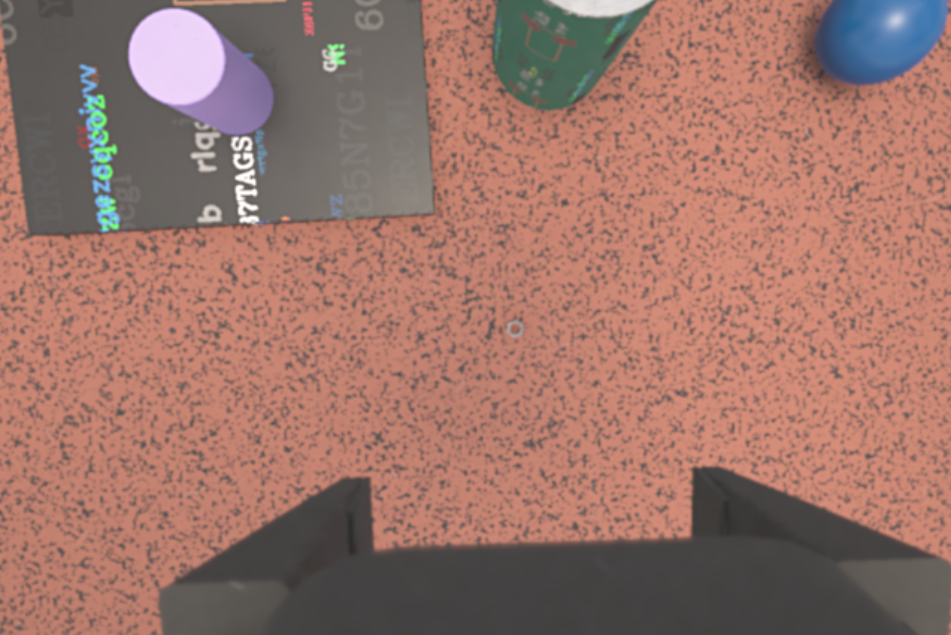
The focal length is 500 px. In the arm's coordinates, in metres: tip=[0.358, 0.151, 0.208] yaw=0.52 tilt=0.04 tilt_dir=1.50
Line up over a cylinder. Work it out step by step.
Cylinder: at (199, 72)
Where the gripper would land: (493, 351)
Offset right in the image ≈ -0.128 m
Offset up in the image ≈ 0.140 m
Image right, in the arm's axes = (cos(yaw), sin(yaw)) = (cos(0.52), sin(0.52)) = (0.868, 0.497)
Image up, in the arm's axes = (-sin(yaw), cos(yaw)) = (-0.497, 0.868)
Move = offset right × image right + offset up × image up = -0.128 × (0.868, 0.497) + 0.140 × (-0.497, 0.868) = (-0.181, 0.058) m
New position = tip + move = (0.358, 0.151) + (-0.181, 0.058) = (0.177, 0.209) m
Distance to move = √((-0.181)² + 0.058²) = 0.190 m
Lined up already (within 0.02 m)? 0.190 ≥ 0.02, so no
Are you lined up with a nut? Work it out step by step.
Nut: at (518, 332)
Where the gripper would land: (493, 351)
Offset right in the image ≈ 0.015 m
Offset up in the image ≈ 0.011 m
Image right, in the arm's axes = (cos(yaw), sin(yaw)) = (cos(0.52), sin(0.52)) = (0.868, 0.497)
Image up, in the arm's axes = (-sin(yaw), cos(yaw)) = (-0.497, 0.868)
Move = offset right × image right + offset up × image up = 0.015 × (0.868, 0.497) + 0.011 × (-0.497, 0.868) = (0.008, 0.017) m
New position = tip + move = (0.358, 0.151) + (0.008, 0.017) = (0.366, 0.168) m
Distance to move = √(0.008² + 0.017²) = 0.019 m
Lined up (within 0.02 m)? 0.019 < 0.02, so yes
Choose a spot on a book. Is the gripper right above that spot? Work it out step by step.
Book: at (284, 17)
Where the gripper would land: (493, 351)
Offset right in the image ≈ -0.109 m
Offset up in the image ≈ 0.189 m
Image right, in the arm's axes = (cos(yaw), sin(yaw)) = (cos(0.52), sin(0.52)) = (0.868, 0.497)
Image up, in the arm's axes = (-sin(yaw), cos(yaw)) = (-0.497, 0.868)
Move = offset right × image right + offset up × image up = -0.109 × (0.868, 0.497) + 0.189 × (-0.497, 0.868) = (-0.189, 0.110) m
New position = tip + move = (0.358, 0.151) + (-0.189, 0.110) = (0.169, 0.261) m
Distance to move = √((-0.189)² + 0.110²) = 0.219 m
Lined up (within 0.02 m)? 0.219 ≥ 0.02, so no
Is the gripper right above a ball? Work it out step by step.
Ball: at (881, 26)
Where the gripper would land: (493, 351)
Offset right in the image ≈ 0.195 m
Offset up in the image ≈ 0.166 m
Image right, in the arm's axes = (cos(yaw), sin(yaw)) = (cos(0.52), sin(0.52)) = (0.868, 0.497)
Image up, in the arm's axes = (-sin(yaw), cos(yaw)) = (-0.497, 0.868)
Move = offset right × image right + offset up × image up = 0.195 × (0.868, 0.497) + 0.166 × (-0.497, 0.868) = (0.087, 0.241) m
New position = tip + move = (0.358, 0.151) + (0.087, 0.241) = (0.445, 0.392) m
Distance to move = √(0.087² + 0.241²) = 0.256 m
Lined up (within 0.02 m)? 0.256 ≥ 0.02, so no
